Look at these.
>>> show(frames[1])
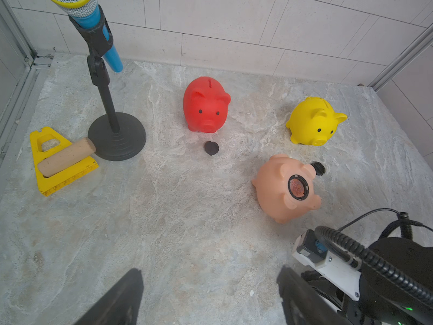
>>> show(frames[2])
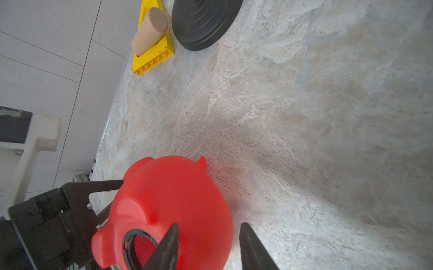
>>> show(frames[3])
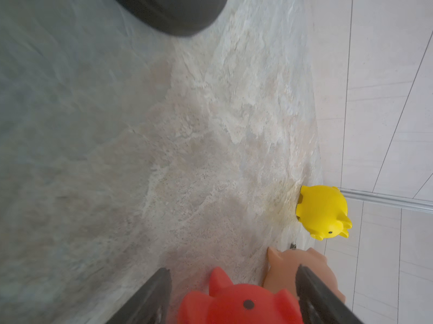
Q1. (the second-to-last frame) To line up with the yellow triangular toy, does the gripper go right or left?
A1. Left

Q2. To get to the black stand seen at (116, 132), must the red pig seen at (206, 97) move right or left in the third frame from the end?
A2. Left

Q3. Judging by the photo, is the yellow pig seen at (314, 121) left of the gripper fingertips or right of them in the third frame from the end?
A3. Right

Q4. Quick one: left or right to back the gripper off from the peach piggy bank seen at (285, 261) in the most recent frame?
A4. Left

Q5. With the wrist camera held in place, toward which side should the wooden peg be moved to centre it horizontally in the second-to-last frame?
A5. Right

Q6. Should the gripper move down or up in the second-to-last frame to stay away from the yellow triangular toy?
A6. Down

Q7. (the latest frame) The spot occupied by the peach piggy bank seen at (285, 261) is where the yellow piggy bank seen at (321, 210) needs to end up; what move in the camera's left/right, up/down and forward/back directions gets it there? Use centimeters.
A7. Left by 11.2 centimetres, down by 4.3 centimetres, back by 12.3 centimetres

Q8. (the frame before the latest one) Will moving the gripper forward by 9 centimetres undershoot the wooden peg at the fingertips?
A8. Yes

